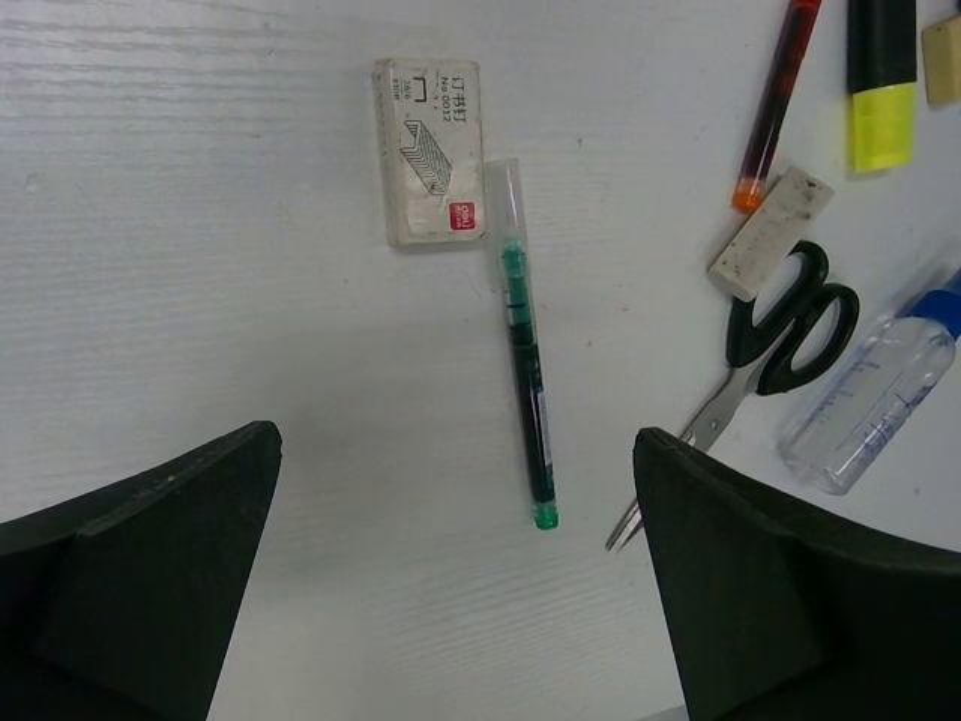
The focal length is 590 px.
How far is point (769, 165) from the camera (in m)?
0.230
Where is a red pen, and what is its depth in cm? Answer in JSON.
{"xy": [783, 86], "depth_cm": 22.4}
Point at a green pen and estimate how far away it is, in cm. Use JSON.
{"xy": [502, 176], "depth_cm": 19.7}
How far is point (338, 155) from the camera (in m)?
0.183
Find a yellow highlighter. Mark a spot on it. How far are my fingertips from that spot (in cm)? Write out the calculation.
Where the fingertips would meet: pixel (452, 436), depth ≈ 14.9 cm
Yellow highlighter: pixel (882, 26), depth ≈ 22.7 cm
Forward = object depth - fingertip depth = 22.7 - 14.9 = 7.8 cm
Right of the fingertips ≈ 16.5 cm
Down from the fingertips ≈ -15.1 cm
Straight-line distance = √(forward² + right² + down²) = √(7.8² + 16.5² + (-15.1)²) = 23.7 cm
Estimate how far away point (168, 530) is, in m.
0.098
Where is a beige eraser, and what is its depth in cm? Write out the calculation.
Pixel: (799, 199)
Edges: (725, 292), (814, 177)
Size in the image = √((814 - 725)² + (292 - 177)²) = 145 px
True size ≈ 5.6 cm
Depth = focal length × true size / size in the image = 590 × 5.6 / 145 = 22.8 cm
